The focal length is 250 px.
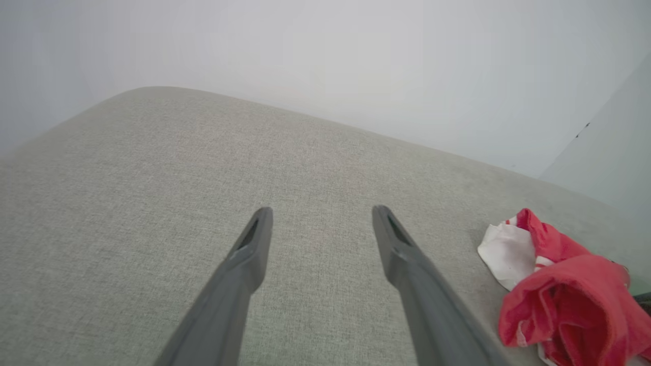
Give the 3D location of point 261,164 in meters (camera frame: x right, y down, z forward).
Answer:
(-0.074, -0.011, 0.291)

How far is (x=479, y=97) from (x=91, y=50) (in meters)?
0.90

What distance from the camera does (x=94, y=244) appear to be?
0.18 m

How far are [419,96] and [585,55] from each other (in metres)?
0.39

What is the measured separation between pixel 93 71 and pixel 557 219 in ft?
3.12

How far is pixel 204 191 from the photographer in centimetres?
24.0

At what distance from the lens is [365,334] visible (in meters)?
0.18

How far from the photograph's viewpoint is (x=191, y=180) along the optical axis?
0.819 feet

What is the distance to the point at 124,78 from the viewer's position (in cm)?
55.8

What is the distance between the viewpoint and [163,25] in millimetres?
500

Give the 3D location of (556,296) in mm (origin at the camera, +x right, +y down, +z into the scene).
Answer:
(183, 97, 186)

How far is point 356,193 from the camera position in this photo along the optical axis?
0.29 m

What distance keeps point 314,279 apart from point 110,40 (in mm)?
663

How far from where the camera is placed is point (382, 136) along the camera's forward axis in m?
0.46

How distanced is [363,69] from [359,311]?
50.7 centimetres

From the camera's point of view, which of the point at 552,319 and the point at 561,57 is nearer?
the point at 552,319

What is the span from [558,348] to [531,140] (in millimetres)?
656

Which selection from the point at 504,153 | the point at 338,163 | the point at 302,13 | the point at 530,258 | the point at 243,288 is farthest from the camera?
the point at 504,153

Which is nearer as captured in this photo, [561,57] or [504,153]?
[561,57]

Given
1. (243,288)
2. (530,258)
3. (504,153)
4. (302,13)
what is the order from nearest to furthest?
(243,288), (530,258), (302,13), (504,153)

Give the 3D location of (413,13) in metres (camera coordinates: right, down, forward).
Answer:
(0.179, -0.324, 0.495)

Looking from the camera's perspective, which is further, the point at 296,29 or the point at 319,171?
the point at 296,29

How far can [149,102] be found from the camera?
1.227 ft
